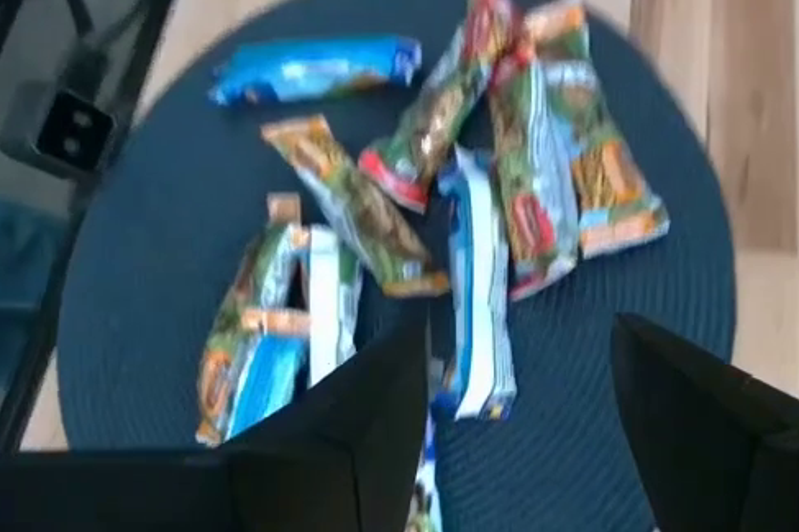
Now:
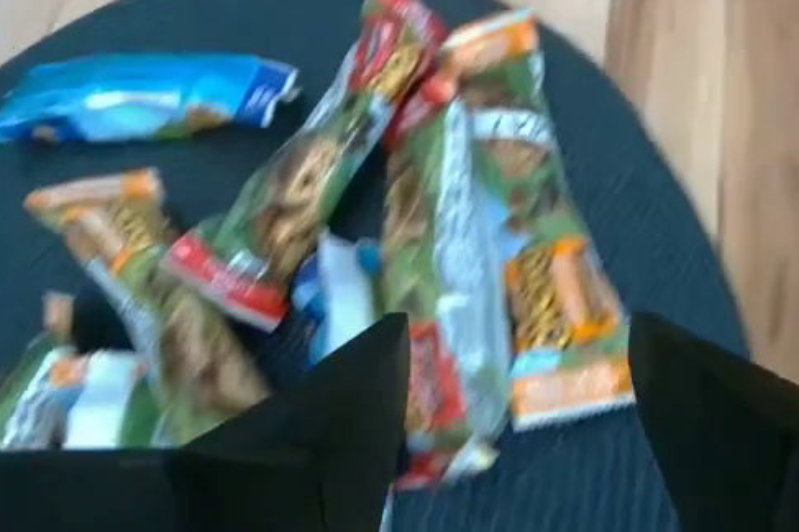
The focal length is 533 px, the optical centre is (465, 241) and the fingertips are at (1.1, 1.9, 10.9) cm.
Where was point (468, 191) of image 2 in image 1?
[546, 117]
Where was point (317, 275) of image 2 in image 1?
[456, 170]
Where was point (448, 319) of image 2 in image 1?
[540, 191]
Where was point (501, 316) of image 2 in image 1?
[571, 191]
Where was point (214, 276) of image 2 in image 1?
[387, 176]
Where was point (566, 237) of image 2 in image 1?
[610, 141]
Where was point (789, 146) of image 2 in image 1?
[753, 84]
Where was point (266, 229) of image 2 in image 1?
[417, 145]
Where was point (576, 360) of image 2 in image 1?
[619, 214]
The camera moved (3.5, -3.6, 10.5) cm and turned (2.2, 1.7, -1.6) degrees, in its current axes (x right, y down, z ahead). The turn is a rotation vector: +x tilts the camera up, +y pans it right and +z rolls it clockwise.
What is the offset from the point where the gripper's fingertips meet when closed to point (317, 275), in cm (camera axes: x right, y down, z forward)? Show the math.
Same point in image 1: (456, 170)
Lens distortion: small
Corrected for the turn = (456, 170) rotated by (-2.2, -1.7, 1.6) degrees = (442, 190)
Shift in x = 442 − 317 = 125 px
Pixels from centre = 442 − 465 = -23 px
Depth = (focal length × move right − pixels from centre × move ahead) / shift = (533 × 3.5 − (-23) × 10.5) / 125 = (1865.5 − (-241.5)) / 125 = 2107 / 125 = 16.9 cm
Right of the camera = (x − centre x) × depth / focal length = (317 − 465) × 16.9 / 533 = -4.7 cm
Down from the camera = (y − centre y) × depth / focal length = (275 − 241) × 16.9 / 533 = 1.1 cm
Offset = (right, down, depth) − fingertips = (-4.7, 1.1, 16.9) − (1.1, 1.9, 10.9) = (-5.8, -0.8, 6.0) cm
Between the fingers? no
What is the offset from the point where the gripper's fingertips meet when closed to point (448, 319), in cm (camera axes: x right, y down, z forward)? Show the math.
Same point in image 1: (540, 191)
Lens distortion: small
Corrected for the turn = (540, 191) rotated by (-2.2, -1.7, 1.6) degrees = (525, 214)
Shift in y = 214 − 319 = -105 px
Pixels from centre = 214 − 241 = -27 px
Depth = (focal length × move down − pixels from centre × move ahead) / shift = (533 × (-3.6) − (-27) × 10.5) / (-105) = (-1918.8 − (-283.5)) / (-105) = -1635.3 / (-105) = 15.6 cm
Right of the camera = (x − centre x) × depth / focal length = (448 − 465) × 15.6 / 533 = -0.5 cm
Down from the camera = (y − centre y) × depth / focal length = (319 − 241) × 15.6 / 533 = 2.3 cm
Offset = (right, down, depth) − fingertips = (-0.5, 2.3, 15.6) − (1.1, 1.9, 10.9) = (-1.6, 0.4, 4.7) cm
Between the fingers? no
